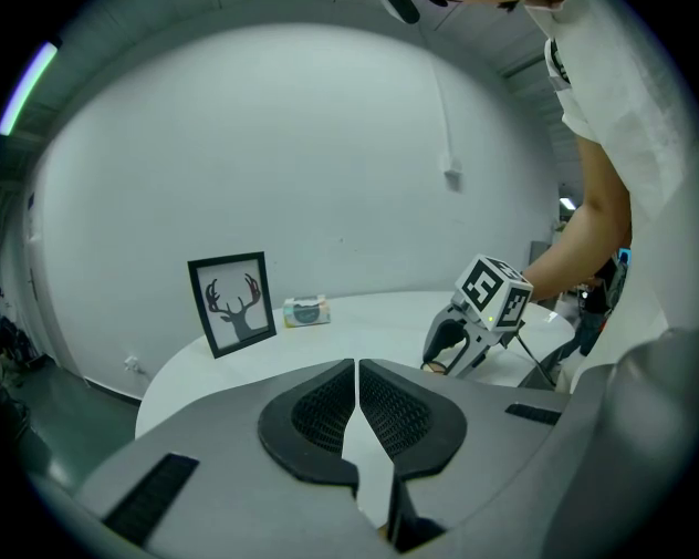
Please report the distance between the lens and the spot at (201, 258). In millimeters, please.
Roughly 503mm.
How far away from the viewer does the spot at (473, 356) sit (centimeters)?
Roughly 18.9cm.
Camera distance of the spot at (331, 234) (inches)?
Roughly 23.3in.
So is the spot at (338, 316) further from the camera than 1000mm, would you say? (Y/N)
N.
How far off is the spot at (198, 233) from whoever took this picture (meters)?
Roughly 0.479m.
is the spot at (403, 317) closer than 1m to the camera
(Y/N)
Y.
